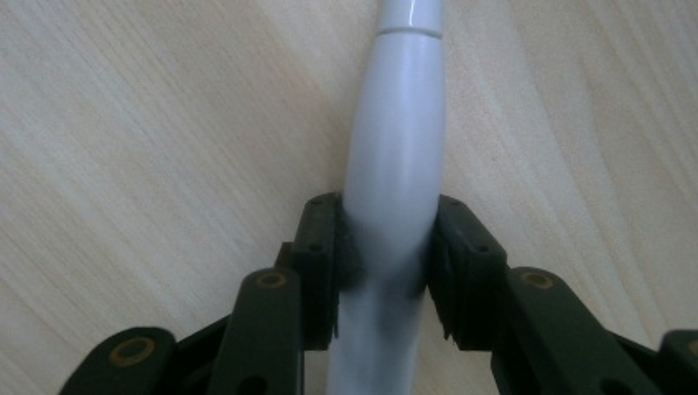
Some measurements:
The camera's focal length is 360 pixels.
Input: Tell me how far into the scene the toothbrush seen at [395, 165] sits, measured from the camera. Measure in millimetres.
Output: 80 millimeters
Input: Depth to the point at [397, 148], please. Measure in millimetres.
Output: 80 millimeters
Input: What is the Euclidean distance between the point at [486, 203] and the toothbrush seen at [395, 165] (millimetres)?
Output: 46 millimeters
